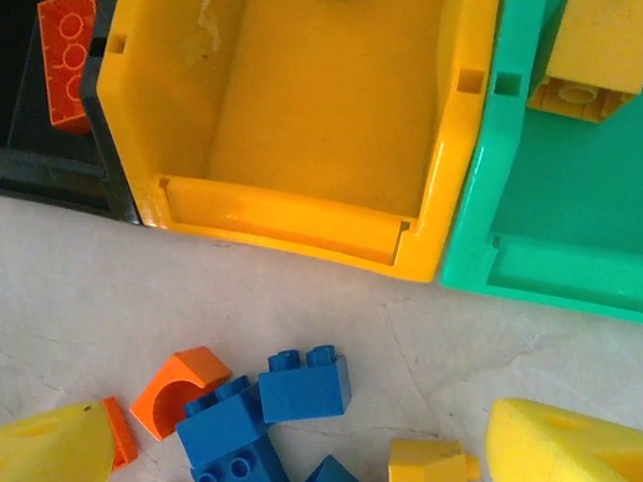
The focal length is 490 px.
left or right: which way does the green bin located at [568, 278] go to reach the black bin located at [9, 167]? Format: JSON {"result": "left"}
Looking at the picture, would you say the yellow bin located at [282, 222] is left or right of the black bin located at [9, 167]? Format: JSON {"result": "right"}
For the gripper to line itself up with the red-orange brick located at [67, 36], does it need to move left or right? Format: JSON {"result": "left"}
camera-relative depth of the red-orange brick located at [67, 36] versus the green bin located at [568, 278]: farther or closer? Format: JSON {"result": "farther"}
Using the yellow bin located at [282, 222] as the origin, is the red-orange brick located at [67, 36] up or down along the image's vertical axis? Format: JSON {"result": "up"}
If someone slid the green bin located at [568, 278] over to the red-orange brick located at [67, 36], would it travel up or down in the frame? Format: JSON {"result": "up"}
